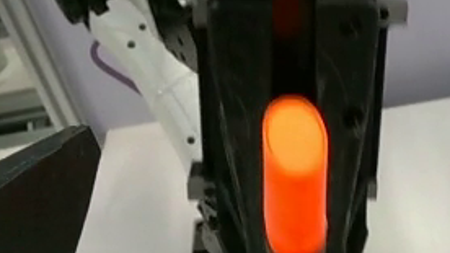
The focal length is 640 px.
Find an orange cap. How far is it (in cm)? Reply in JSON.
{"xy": [294, 128], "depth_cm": 16.7}
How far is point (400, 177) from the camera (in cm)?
73.1
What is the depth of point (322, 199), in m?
0.169
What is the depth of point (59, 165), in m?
0.128
